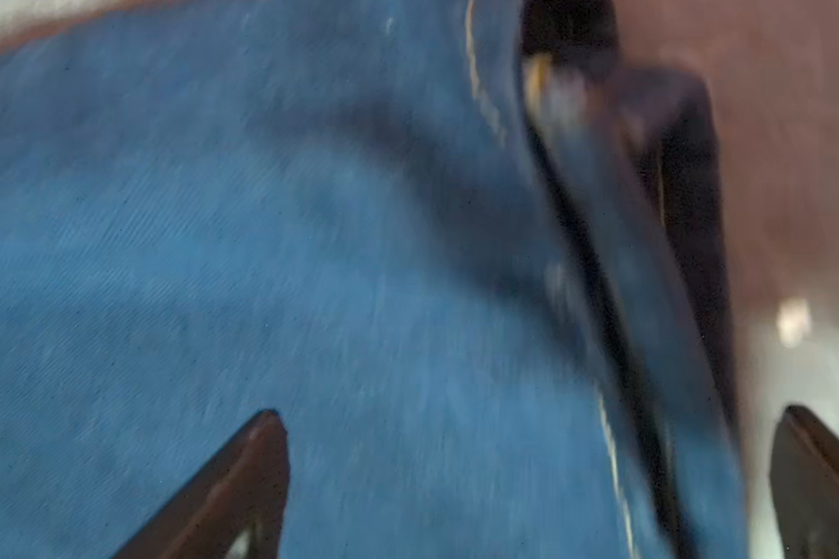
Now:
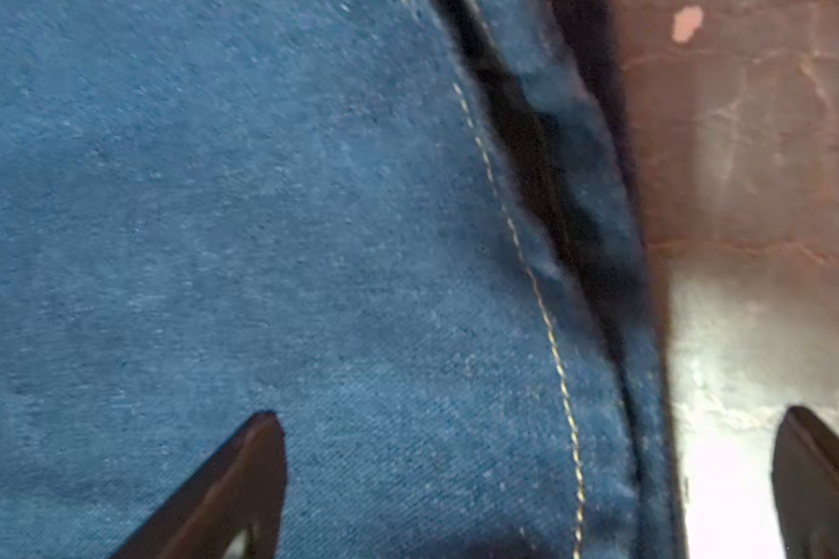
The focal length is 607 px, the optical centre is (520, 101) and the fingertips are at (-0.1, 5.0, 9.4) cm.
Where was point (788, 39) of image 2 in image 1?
out of view
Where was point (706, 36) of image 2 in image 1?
[812, 337]
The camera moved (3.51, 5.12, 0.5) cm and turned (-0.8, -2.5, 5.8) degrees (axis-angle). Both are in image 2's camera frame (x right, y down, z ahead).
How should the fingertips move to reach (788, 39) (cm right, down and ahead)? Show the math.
Same point in image 1: out of view, so can't triangulate
Estimated depth ≈ 11.8 cm
Right of the camera = (x - centre x) * depth / focal length = (788 - 520) * 11.8 / 607 = 5.2 cm
Down from the camera = (y - centre y) * depth / focal length = (39 - 101) * 11.8 / 607 = -1.2 cm
Offset = (right, down, depth) - fingertips = (5.2, -1.2, 11.8) - (-0.1, 5.0, 9.4) = (5.3, -6.2, 2.4) cm
Is that point where the fingertips would close? no
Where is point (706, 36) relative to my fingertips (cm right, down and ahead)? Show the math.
Same point in image 1: (812, 337)
Lens distortion: small
With the camera's turn undone = (812, 337) rotated by (0.8, 2.5, -5.8) degrees = (866, 300)
Shift in y = 300 - 36 = 264 px
Pixels from centre = 300 - 101 = 199 px
Depth = (focal length * move down - pixels from centre * move ahead) / shift = (607 * 5.12 - 199 * 0.5) / 264 = (3107.84 - 99.5) / 264 = 3008.34 / 264 = 11.4 cm
Right of the camera = (x - centre x) * depth / focal length = (706 - 520) * 11.4 / 607 = 3.5 cm
Down from the camera = (y - centre y) * depth / focal length = (36 - 101) * 11.4 / 607 = -1.2 cm
Offset = (right, down, depth) - fingertips = (3.5, -1.2, 11.4) - (-0.1, 5.0, 9.4) = (3.6, -6.2, 2.0) cm
Is that point where the fingertips would close? no
